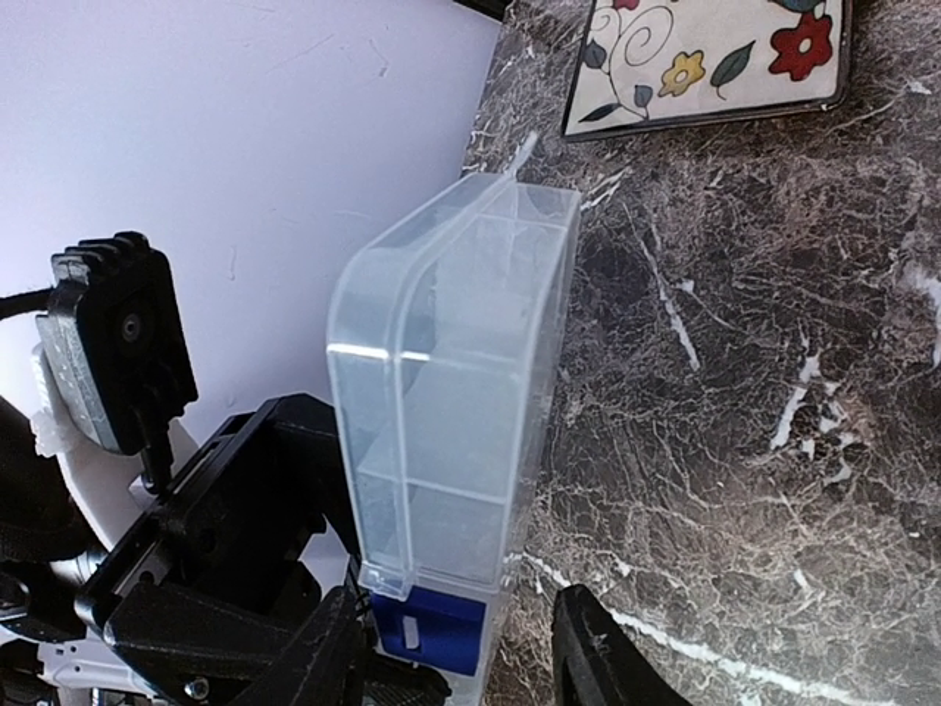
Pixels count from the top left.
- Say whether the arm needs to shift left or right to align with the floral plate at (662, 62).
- right
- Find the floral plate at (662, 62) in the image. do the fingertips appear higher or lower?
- lower
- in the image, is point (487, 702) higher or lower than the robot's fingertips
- lower
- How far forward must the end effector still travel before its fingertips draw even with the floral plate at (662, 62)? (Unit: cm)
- 23.1 cm
